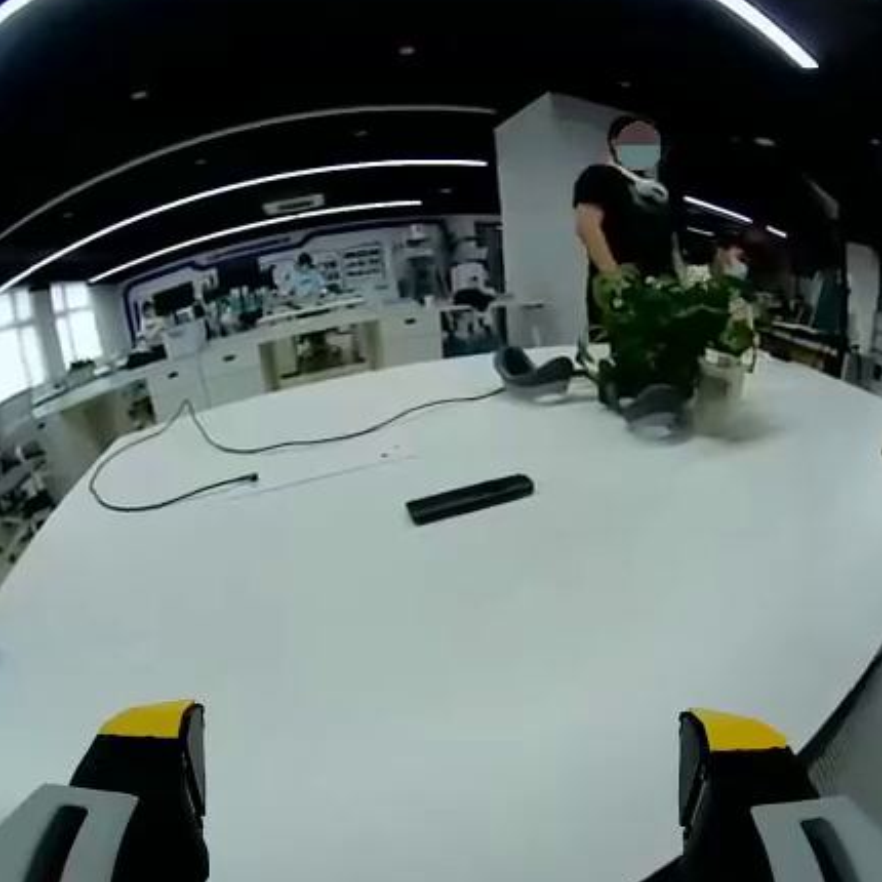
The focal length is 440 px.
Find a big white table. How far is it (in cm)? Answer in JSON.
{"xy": [384, 667], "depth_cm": 30.3}
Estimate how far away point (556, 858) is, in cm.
16.7
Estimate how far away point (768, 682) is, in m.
0.236
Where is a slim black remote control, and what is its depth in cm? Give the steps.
Position in the image: (470, 501)
Edge pixels: (408, 515), (533, 482)
Apparent size = √((533 - 408)² + (515 - 482)²) = 129 px
Real size ≈ 15.4 cm
Distance from the camera = focal length · real size / apparent size = 440 · 15.4 / 129 = 52.5 cm
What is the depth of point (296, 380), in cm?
284.9
